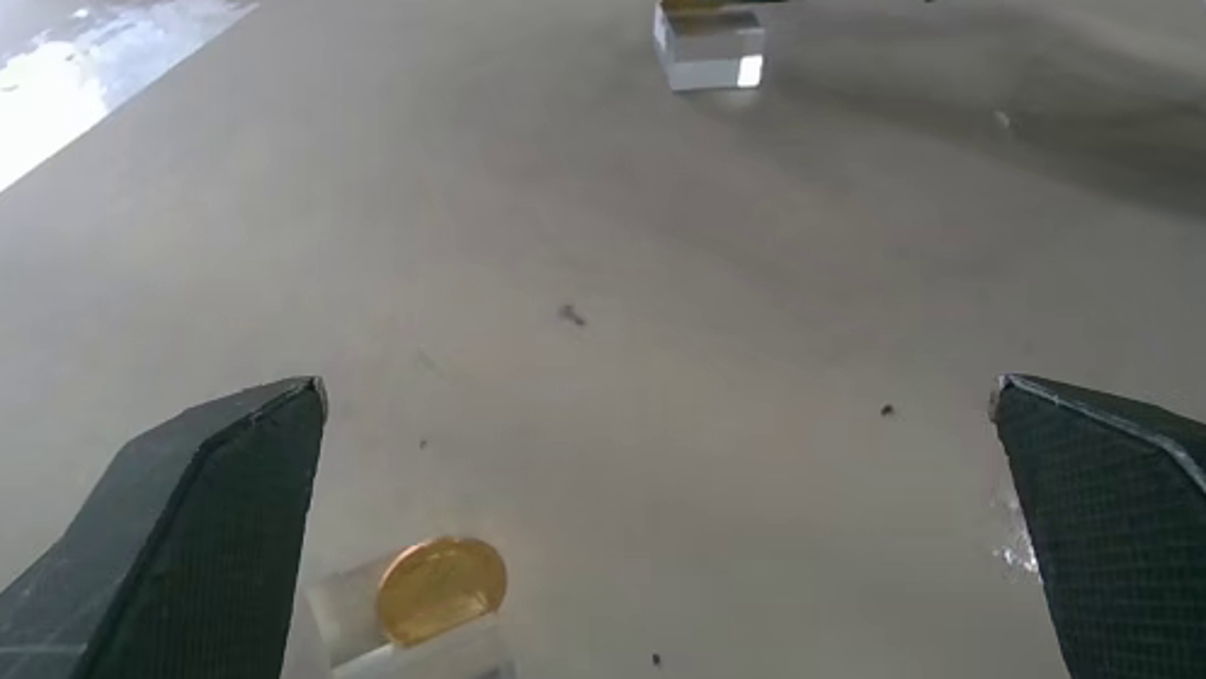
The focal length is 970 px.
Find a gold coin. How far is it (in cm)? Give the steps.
Pixel: (445, 583)
Endpoints: (376, 612), (501, 559)
Apparent size = sqrt((501 - 376)^2 + (612 - 559)^2) = 136 px
Physical size: about 2.3 cm
Depth = focal length * physical size / apparent size = 970 * 2.3 / 136 = 16.4 cm
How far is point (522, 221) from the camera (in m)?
0.273
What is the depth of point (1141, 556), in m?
0.077
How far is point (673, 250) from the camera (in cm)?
26.5
